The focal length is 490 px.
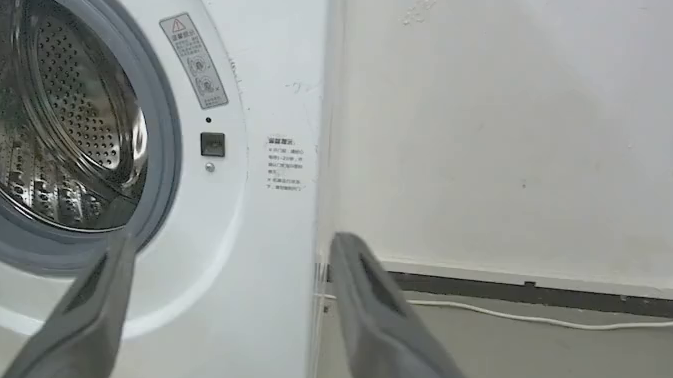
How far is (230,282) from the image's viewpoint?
1.523 feet

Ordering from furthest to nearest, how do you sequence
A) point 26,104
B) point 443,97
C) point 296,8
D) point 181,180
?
point 443,97
point 26,104
point 181,180
point 296,8

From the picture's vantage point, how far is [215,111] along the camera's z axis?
42.1cm

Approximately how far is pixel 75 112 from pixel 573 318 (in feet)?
3.336

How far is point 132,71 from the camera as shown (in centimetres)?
40.6

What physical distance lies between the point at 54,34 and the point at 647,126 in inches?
39.00

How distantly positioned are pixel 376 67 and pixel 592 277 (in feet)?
1.913

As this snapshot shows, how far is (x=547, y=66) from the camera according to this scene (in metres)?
0.915

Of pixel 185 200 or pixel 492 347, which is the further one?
pixel 492 347

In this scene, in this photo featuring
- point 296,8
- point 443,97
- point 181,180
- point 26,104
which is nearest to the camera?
point 296,8

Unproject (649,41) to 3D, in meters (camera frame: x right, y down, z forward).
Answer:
(0.478, -0.229, 0.895)

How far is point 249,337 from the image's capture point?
489 millimetres

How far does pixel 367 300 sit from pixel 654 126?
1003 mm

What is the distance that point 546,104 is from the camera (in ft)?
3.083

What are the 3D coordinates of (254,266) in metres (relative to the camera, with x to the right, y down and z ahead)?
(-0.076, 0.072, 0.456)

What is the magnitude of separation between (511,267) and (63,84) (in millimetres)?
910

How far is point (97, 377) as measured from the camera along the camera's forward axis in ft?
0.259

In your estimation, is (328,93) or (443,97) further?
(443,97)

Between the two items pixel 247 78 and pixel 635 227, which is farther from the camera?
pixel 635 227

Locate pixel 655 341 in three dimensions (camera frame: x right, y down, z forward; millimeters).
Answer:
(570, 279, 1013)

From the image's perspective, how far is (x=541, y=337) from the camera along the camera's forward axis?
39.57 inches

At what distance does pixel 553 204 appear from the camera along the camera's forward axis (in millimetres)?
1007

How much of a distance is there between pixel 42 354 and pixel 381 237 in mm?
996
